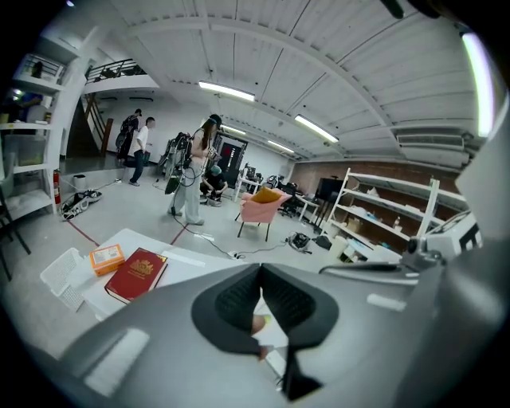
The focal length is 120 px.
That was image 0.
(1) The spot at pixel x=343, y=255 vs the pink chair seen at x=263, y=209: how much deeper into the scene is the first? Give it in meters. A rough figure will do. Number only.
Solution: 0.3
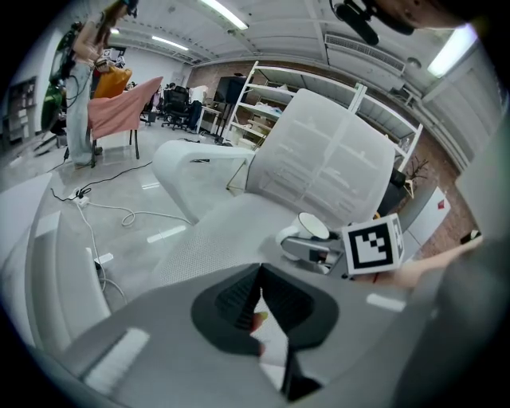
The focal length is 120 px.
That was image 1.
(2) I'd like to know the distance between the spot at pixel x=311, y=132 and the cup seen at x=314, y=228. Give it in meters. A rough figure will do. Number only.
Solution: 0.3
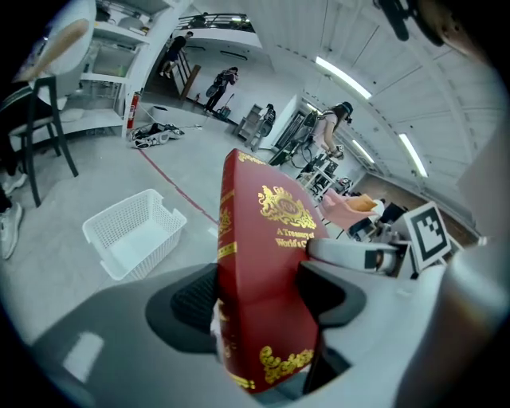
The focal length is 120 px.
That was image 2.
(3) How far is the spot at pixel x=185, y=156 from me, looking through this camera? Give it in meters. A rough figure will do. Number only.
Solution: 1.2
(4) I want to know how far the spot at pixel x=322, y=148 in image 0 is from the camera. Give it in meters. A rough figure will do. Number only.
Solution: 4.2
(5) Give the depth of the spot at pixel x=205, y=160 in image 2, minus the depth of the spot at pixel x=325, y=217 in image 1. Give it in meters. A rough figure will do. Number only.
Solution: 0.9
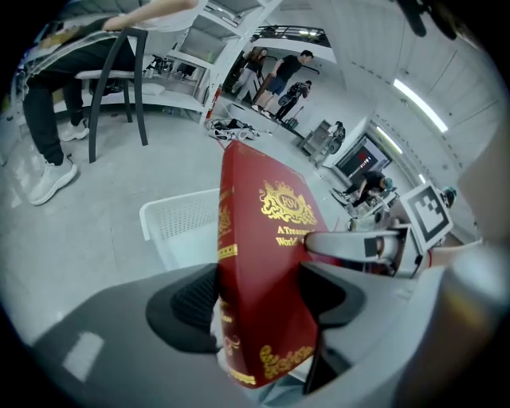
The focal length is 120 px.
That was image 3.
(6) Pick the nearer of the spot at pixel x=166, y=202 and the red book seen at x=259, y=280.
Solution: red book seen at x=259, y=280
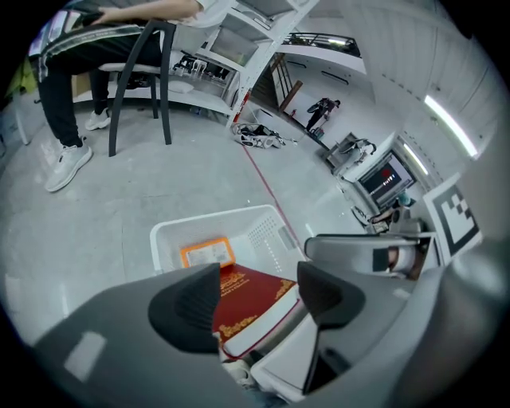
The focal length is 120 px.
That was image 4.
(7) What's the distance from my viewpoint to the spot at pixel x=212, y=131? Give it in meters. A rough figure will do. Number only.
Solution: 0.9
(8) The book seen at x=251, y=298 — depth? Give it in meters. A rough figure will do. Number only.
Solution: 0.2
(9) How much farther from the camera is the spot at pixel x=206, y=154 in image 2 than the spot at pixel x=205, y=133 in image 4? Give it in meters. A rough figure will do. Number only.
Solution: 0.6
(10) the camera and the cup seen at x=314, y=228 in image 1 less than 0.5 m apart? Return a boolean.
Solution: true
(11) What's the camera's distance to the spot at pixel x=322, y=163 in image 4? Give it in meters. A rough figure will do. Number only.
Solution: 2.8
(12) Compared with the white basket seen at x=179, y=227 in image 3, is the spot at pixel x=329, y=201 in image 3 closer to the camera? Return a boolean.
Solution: false
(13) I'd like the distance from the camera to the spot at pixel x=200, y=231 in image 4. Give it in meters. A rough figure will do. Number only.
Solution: 0.3
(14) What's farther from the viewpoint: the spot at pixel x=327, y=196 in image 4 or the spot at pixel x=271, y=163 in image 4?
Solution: spot at pixel x=327, y=196 in image 4
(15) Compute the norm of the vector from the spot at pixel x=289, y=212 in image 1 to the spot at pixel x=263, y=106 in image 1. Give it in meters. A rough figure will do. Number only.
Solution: 2.2
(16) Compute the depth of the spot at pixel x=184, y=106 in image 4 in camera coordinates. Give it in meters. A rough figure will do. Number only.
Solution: 1.0
